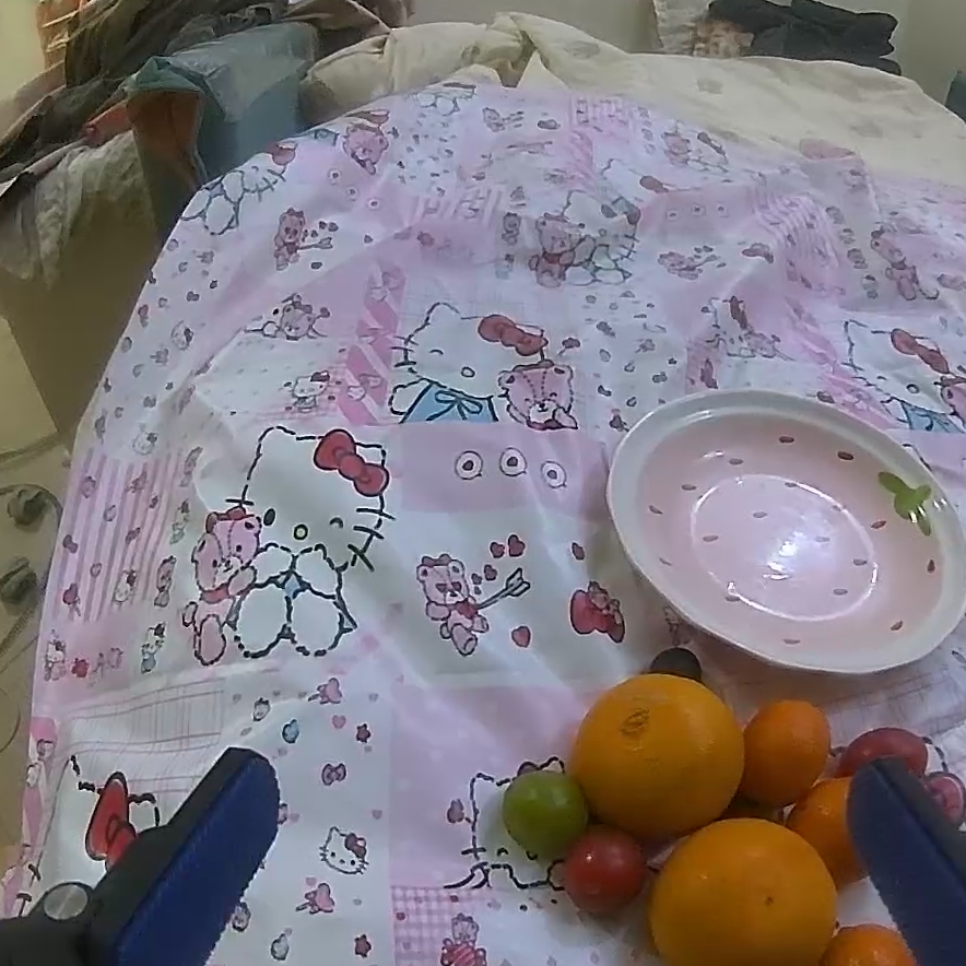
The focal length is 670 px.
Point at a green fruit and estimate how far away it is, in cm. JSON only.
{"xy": [541, 803], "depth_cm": 22.4}
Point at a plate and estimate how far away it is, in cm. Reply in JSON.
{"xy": [802, 538], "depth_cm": 35.2}
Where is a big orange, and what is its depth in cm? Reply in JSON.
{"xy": [741, 913], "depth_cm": 18.2}
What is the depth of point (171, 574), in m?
0.283
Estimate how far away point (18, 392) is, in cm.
112.8
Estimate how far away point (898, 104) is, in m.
0.982
